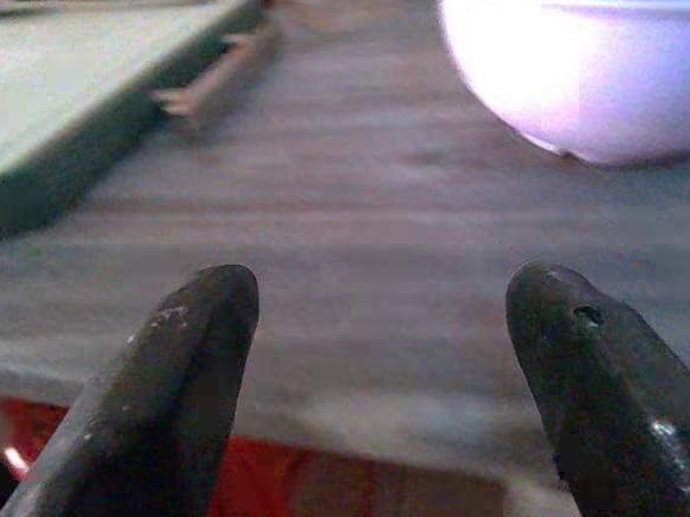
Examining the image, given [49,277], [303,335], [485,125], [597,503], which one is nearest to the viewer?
[597,503]

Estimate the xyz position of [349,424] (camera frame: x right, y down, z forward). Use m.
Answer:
(0.001, 0.039, 0.113)

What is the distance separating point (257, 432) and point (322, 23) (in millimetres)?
304

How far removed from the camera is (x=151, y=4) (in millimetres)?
357

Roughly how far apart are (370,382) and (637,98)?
0.11 meters

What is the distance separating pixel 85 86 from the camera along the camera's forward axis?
0.766 ft

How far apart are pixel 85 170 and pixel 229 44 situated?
5.81 inches

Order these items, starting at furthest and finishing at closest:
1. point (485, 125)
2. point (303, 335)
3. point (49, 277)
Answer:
point (485, 125) → point (49, 277) → point (303, 335)

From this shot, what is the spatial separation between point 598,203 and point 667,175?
3.3 centimetres

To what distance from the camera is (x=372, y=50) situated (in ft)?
0.98

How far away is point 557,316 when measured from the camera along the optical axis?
7.9cm

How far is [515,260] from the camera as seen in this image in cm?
14.5

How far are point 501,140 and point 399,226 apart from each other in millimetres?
71

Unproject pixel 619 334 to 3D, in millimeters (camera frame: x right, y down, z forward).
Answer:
(39, 11, 68)

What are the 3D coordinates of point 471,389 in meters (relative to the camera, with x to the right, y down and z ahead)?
(0.030, 0.031, 0.114)

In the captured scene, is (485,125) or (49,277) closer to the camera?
(49,277)

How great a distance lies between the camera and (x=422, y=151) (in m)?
0.20

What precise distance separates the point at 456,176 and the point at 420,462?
4.30 inches

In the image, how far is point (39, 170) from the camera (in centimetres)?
17.7

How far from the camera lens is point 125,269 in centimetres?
15.8

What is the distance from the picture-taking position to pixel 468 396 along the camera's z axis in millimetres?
113

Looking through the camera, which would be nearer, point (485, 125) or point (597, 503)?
point (597, 503)

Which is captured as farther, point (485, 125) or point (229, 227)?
point (485, 125)
